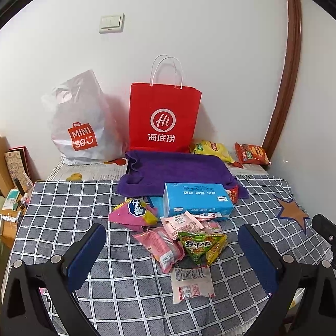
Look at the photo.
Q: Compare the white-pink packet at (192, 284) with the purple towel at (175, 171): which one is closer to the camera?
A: the white-pink packet
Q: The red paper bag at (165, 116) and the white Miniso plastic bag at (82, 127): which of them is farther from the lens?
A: the red paper bag
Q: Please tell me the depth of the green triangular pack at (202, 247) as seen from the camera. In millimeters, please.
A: 253 millimeters
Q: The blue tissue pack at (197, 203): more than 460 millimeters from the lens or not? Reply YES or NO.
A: NO
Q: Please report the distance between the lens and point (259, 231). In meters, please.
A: 0.345 meters
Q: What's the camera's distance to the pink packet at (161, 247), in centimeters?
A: 24.8 centimeters
